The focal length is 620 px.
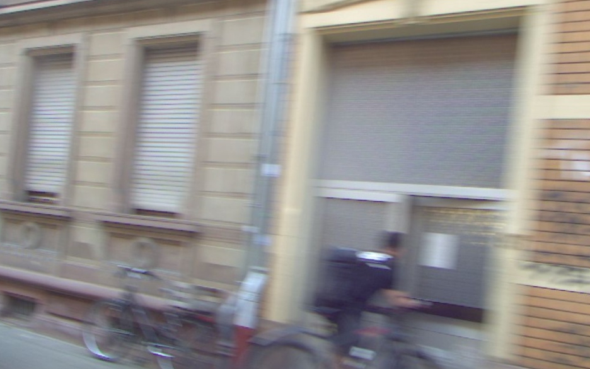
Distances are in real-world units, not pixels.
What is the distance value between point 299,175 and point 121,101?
268 centimetres

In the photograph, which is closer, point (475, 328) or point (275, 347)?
point (275, 347)

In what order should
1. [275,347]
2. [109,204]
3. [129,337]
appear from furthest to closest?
[109,204], [129,337], [275,347]

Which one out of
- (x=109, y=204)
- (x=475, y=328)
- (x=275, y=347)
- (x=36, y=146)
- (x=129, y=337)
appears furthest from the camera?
(x=36, y=146)

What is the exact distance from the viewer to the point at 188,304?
19.2ft

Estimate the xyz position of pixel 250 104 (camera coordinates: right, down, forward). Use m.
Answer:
(-0.45, -0.77, 6.56)

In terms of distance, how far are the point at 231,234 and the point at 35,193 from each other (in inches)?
146

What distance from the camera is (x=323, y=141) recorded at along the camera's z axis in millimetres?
6503

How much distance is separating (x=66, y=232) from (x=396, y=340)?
4.76 m

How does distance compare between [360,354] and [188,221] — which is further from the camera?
[188,221]

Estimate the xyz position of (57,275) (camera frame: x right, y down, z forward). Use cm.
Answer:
(-297, 110, 783)

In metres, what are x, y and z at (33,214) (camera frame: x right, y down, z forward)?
(-3.39, 0.38, 8.24)

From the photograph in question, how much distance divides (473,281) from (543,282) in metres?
0.70

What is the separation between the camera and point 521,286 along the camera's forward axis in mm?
4777

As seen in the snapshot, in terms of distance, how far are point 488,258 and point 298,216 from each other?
6.15 feet

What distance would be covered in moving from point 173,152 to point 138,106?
2.47 feet

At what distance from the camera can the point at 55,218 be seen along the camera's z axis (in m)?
7.96

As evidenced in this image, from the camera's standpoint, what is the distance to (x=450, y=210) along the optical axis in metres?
5.56

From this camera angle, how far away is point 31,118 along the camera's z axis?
29.0 ft

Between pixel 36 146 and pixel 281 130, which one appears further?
pixel 36 146

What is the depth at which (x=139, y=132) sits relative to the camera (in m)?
7.63

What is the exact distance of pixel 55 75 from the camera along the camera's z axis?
8.72 metres

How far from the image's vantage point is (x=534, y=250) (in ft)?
15.7
